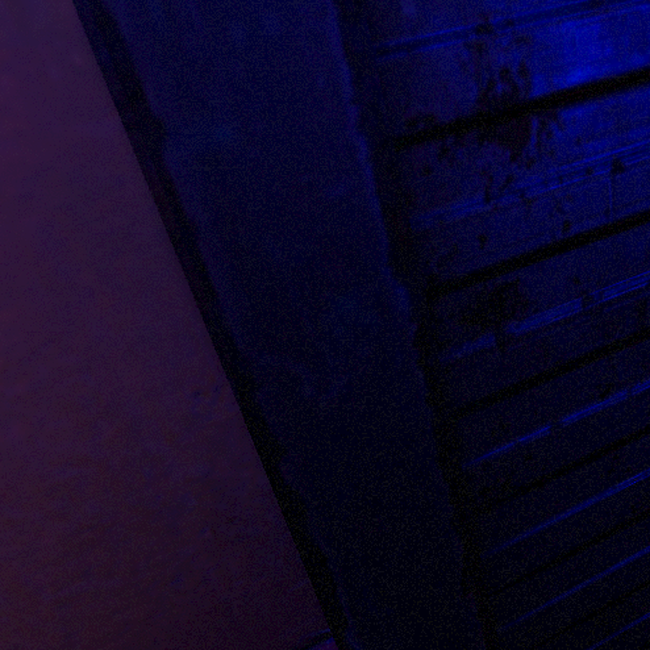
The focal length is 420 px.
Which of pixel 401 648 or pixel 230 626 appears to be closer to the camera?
pixel 401 648

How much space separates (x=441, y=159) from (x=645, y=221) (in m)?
0.67

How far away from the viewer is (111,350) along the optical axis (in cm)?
144

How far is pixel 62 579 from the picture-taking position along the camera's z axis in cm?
153

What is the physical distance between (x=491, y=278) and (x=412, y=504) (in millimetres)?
605

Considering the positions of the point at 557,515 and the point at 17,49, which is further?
the point at 557,515

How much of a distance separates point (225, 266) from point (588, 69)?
1.02 meters

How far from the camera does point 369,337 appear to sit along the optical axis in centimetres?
81

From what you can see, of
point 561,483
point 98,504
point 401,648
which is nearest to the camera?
point 401,648

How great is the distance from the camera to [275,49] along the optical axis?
0.68m

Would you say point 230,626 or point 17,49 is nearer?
point 17,49

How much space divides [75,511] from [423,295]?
146 cm

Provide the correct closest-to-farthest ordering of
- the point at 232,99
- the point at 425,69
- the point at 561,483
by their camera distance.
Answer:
1. the point at 232,99
2. the point at 425,69
3. the point at 561,483

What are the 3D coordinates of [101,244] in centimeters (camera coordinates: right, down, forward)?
(-69, -25, 137)

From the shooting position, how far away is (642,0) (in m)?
1.03

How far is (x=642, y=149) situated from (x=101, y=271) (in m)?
1.61

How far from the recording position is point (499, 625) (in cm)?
138

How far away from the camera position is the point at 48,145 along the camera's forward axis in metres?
1.29

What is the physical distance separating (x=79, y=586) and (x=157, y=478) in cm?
49

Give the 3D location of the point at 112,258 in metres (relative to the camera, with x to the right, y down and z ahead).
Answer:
(-0.67, -0.20, 1.39)

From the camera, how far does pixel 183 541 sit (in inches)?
64.5

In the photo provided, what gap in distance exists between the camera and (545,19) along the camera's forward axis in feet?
3.24

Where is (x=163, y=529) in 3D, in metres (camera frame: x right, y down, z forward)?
(-0.61, 0.79, 1.61)
